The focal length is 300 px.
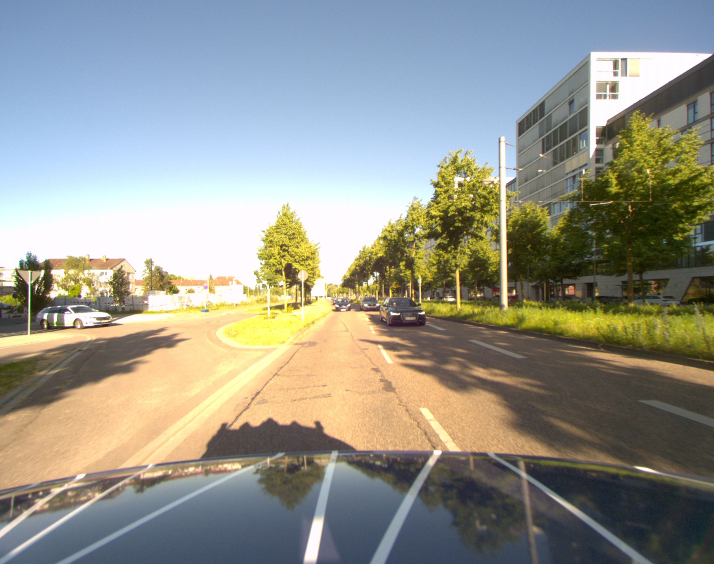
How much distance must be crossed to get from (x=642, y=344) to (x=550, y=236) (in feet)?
86.2

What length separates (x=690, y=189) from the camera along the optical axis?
18252 mm

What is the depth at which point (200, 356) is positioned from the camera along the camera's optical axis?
8.59m

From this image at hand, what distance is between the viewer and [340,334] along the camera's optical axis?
13502 millimetres

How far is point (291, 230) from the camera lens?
91.8 feet

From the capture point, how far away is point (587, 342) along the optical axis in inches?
348

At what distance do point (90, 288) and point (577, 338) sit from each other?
3369 inches

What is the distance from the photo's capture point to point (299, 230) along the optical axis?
2824 cm

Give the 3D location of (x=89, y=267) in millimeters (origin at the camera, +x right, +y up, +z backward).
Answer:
(-59995, 3208, -63814)

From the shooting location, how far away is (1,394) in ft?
16.3

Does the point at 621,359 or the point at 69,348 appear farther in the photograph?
the point at 69,348

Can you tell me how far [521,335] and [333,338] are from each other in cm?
697

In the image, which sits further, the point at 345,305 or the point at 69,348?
the point at 345,305

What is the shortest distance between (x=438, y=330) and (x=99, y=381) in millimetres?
12541

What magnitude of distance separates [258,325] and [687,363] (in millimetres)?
15667

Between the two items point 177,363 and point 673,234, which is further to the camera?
point 673,234

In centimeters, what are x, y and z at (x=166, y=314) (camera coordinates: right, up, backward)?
(-1789, -303, -2697)

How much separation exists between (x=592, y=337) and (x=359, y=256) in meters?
41.6

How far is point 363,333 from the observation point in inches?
548

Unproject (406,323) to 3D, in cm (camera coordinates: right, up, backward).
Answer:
(245, -216, -1584)

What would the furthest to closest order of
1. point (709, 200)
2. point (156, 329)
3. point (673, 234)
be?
1. point (673, 234)
2. point (709, 200)
3. point (156, 329)

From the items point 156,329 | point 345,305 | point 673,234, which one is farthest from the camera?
point 345,305

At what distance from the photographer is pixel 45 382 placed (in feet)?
19.4
